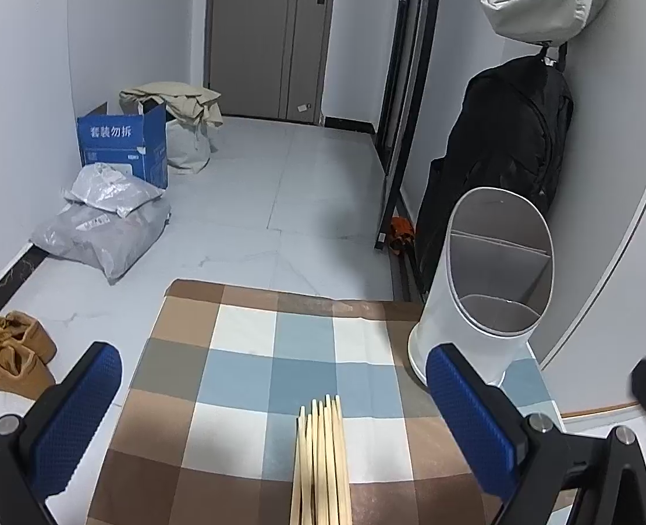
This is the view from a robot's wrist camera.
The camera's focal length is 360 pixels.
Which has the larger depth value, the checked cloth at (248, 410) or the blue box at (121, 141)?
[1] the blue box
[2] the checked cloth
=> [1]
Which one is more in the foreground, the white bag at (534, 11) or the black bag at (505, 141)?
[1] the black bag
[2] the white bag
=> [2]
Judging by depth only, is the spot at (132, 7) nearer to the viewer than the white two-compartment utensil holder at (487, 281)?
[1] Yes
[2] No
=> [2]
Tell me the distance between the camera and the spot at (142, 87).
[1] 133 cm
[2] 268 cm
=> [1]
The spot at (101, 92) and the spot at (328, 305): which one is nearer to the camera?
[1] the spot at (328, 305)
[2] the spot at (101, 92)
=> [1]
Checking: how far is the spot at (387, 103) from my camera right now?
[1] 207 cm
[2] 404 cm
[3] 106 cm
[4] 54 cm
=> [1]
